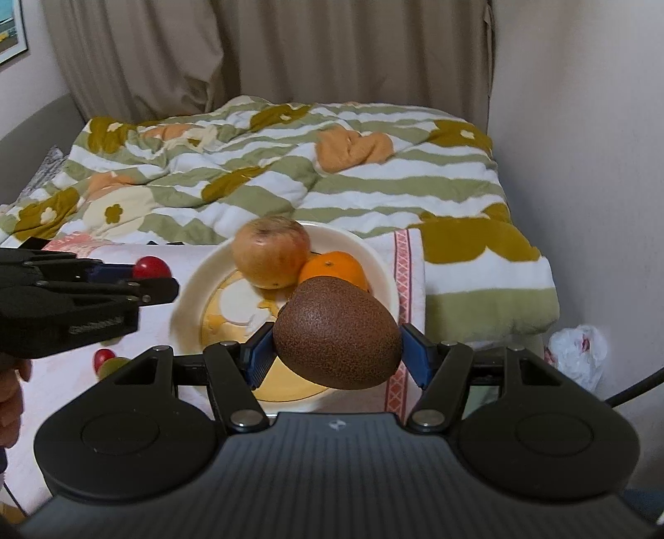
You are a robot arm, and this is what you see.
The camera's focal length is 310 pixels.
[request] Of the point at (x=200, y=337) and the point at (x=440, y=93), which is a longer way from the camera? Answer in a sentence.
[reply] The point at (x=440, y=93) is further.
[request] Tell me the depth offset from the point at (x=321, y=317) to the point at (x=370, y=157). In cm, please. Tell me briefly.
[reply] By about 70cm.
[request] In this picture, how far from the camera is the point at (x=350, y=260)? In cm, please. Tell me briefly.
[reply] Estimated at 26cm.
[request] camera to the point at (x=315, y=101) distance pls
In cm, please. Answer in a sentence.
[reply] The point at (x=315, y=101) sits about 130cm away.
